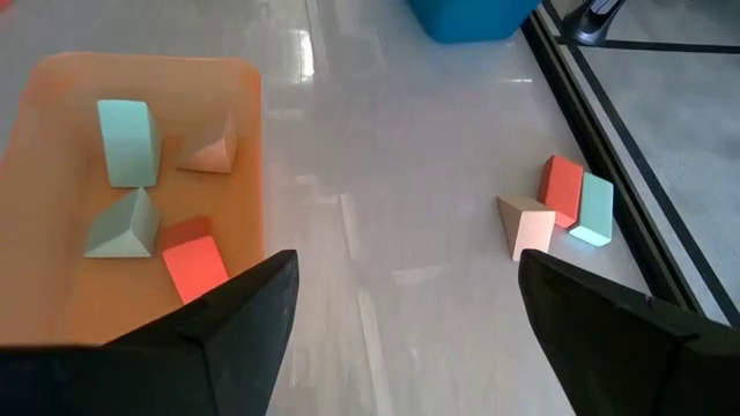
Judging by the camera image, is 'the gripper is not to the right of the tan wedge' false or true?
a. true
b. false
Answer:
b
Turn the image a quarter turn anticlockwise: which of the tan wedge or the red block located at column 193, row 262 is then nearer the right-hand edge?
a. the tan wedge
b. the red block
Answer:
b
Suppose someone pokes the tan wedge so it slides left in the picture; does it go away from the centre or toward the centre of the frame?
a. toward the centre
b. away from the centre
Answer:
b
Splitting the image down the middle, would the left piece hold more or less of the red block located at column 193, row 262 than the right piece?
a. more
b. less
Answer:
a
